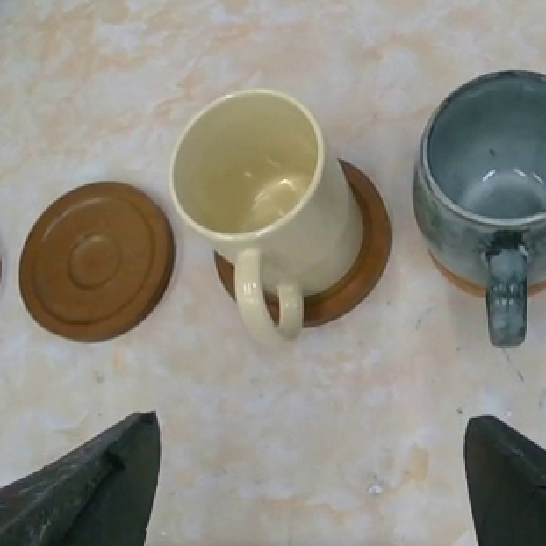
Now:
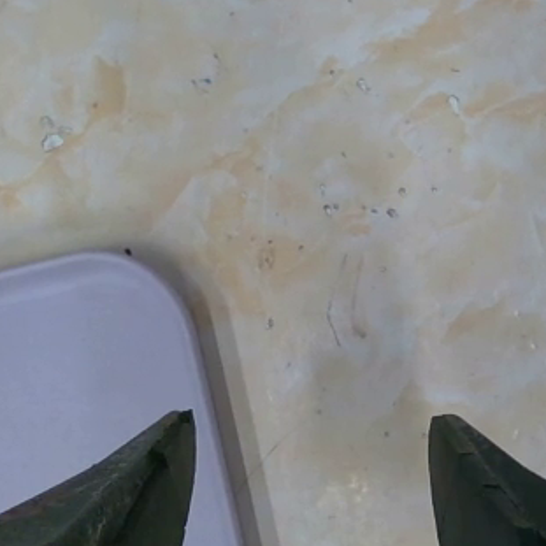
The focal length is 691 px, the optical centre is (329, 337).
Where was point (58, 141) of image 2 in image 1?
[378, 489]
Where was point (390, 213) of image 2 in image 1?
out of view
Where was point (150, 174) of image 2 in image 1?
[437, 523]
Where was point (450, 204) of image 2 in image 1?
out of view
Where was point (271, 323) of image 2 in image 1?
out of view
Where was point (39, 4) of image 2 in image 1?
[380, 403]
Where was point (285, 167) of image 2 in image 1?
hidden
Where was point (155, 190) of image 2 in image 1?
[439, 534]
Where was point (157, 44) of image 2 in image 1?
[453, 443]
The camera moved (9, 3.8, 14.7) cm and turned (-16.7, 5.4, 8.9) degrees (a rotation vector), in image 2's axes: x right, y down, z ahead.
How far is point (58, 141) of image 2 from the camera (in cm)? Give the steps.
Same point in image 1: (378, 489)
Lens distortion: small
With the camera's turn undone = (378, 489) rotated by (16.7, -5.4, -8.9) degrees = (319, 281)
Parallax in x = 319 − 58 = 261 px
Pixels from centre = 319 − 329 = -10 px
Depth = (focal length × move right − pixels from centre × move ahead) / parallax = (691 × 9 − (-10) × 14.7) / 261 = (6219 − (-147)) / 261 = 6366 / 261 = 24.4 cm
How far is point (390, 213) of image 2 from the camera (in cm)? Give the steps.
Same point in image 1: out of view, so can't triangulate
Depth by eye ≈ 22.3 cm
